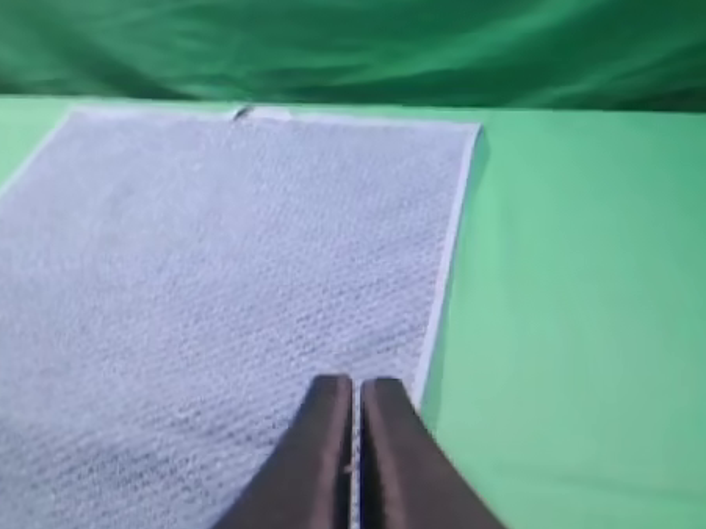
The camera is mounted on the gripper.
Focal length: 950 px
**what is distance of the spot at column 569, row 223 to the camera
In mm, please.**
629 mm

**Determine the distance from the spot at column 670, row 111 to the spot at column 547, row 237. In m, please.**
0.194 m

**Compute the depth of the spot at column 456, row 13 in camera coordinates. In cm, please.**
74.2 cm

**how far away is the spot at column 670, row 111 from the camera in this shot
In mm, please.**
737 mm

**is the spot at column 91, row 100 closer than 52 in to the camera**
yes

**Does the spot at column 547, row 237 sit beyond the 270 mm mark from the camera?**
yes

